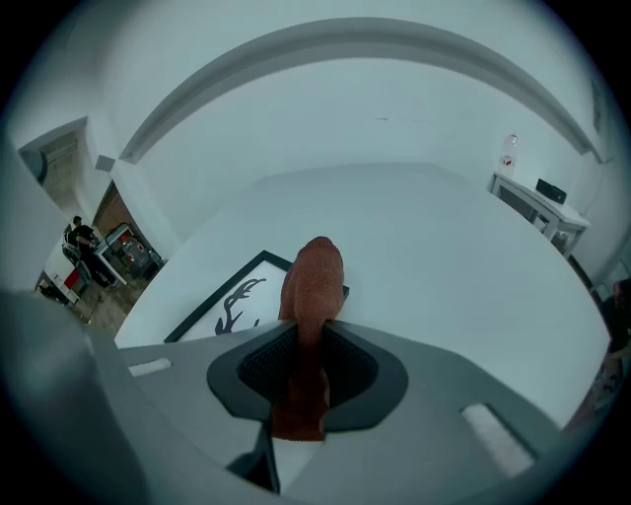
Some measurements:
**If I'm looking through this camera, how far away is the spot at pixel (387, 197), in centimeters? Round it. Return JSON.**
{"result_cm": 35}

**Give me the depth of the spot at pixel (414, 317). Use centimeters. Round it. Return JSON.**
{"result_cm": 14}

**Determine whether the spot at pixel (297, 154) is located at a distance greater than 200 cm from the camera. Return JSON.**
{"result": false}

**does the spot at pixel (184, 181) sit closer to the lens than the spot at pixel (399, 254) does
Return JSON.**
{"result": false}

**Tell me how far into the scene the spot at pixel (354, 193) sits, measured from the camera. Use centimeters. Round it. Return JSON.**
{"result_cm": 39}

**How far from the spot at pixel (354, 193) is the spot at pixel (387, 197), in centimeters? Round it. Return JSON.**
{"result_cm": 9}

**What distance separates the spot at pixel (246, 243) from the camera, in centimeters? Round it. Return JSON.**
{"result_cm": 29}

**Length of the straight line joining the spot at pixel (184, 181) and the spot at pixel (246, 243), in centimeters? Round it. Return JSON.**
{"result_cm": 125}

